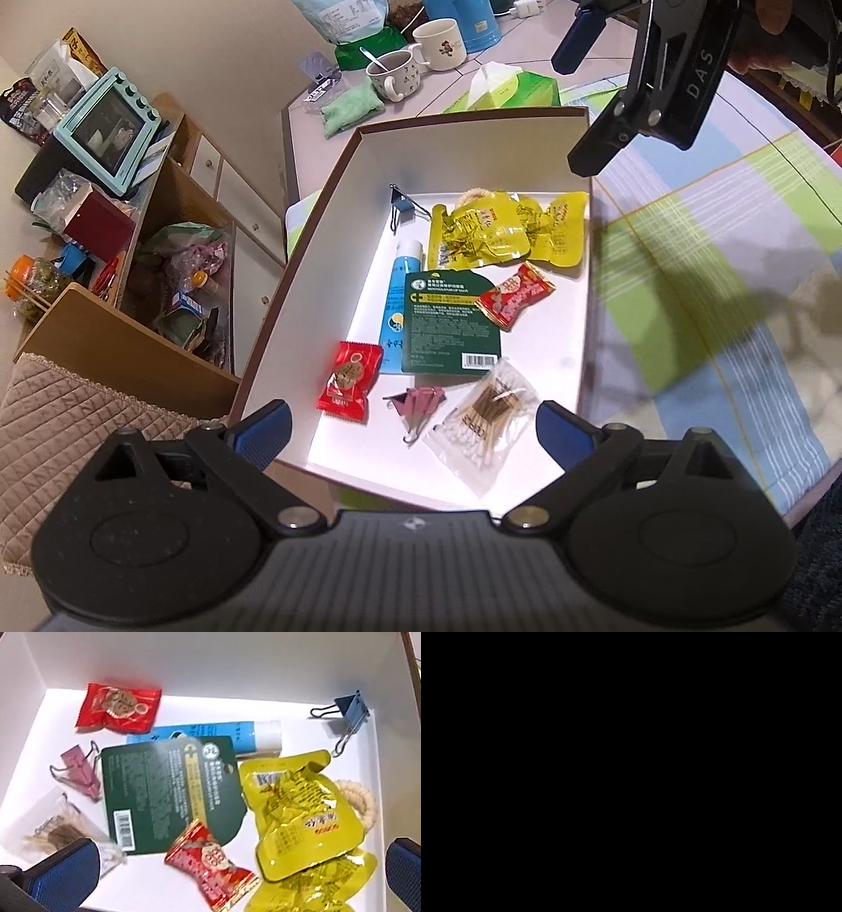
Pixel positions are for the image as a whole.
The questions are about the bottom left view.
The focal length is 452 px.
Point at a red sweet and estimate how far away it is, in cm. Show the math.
Location: (210, 868)
Opposite edges: (179, 837), (241, 899)
Size in pixels = √((241 - 179)² + (899 - 837)²) = 88 px
True size ≈ 6.7 cm
Distance = focal length · true size / size in pixels = 452 · 6.7 / 88 = 34.4 cm
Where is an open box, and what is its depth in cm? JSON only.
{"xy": [204, 653], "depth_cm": 38.6}
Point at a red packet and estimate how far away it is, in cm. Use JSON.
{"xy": [118, 705], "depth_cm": 40.8}
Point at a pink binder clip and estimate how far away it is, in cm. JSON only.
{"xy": [76, 768], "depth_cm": 35.2}
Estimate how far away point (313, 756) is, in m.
0.361
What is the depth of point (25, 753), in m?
0.398
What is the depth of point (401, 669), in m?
0.330
